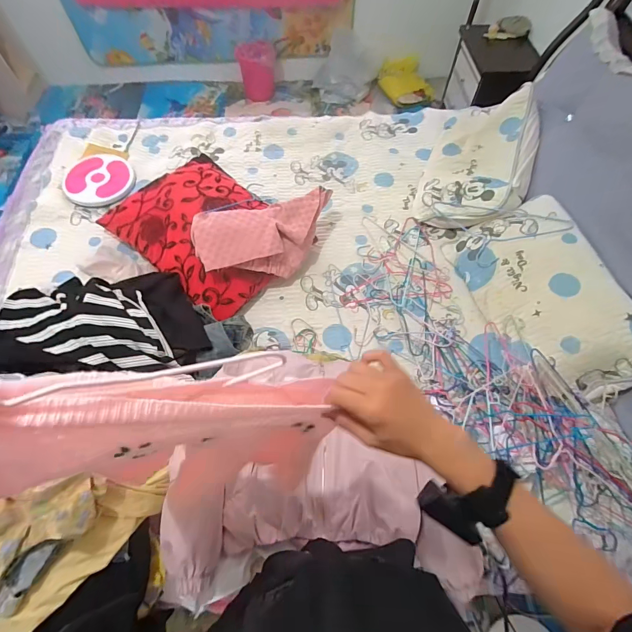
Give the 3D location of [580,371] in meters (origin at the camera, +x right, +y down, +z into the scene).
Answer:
(0.701, 0.146, 0.945)

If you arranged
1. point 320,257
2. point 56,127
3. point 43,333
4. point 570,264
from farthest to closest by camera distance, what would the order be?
point 56,127, point 320,257, point 570,264, point 43,333

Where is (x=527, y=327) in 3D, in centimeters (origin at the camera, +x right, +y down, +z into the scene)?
(61.7, 3.5, 103.9)

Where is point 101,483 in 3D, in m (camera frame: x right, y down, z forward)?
(-0.397, 0.309, 0.659)

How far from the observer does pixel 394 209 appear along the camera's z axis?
4.446 feet

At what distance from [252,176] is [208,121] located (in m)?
0.354

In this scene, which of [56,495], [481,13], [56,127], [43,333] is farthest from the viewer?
[481,13]

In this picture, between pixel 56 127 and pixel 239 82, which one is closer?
pixel 56 127

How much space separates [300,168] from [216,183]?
39.9cm

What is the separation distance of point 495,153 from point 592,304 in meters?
0.702

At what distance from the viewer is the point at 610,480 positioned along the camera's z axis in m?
0.850

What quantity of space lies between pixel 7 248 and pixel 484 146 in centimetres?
174.7

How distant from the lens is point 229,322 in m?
1.034

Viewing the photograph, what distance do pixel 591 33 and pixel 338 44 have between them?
143.1 cm

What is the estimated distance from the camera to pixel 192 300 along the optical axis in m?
1.079

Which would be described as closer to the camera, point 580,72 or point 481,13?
point 580,72

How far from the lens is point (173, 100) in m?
2.246

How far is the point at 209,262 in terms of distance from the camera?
1.027 meters

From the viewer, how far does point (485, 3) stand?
2065 millimetres

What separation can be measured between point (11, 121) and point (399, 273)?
2.399 metres

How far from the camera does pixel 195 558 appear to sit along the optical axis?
70.1 centimetres

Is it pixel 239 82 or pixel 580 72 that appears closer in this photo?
pixel 580 72

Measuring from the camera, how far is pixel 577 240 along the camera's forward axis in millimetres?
1068
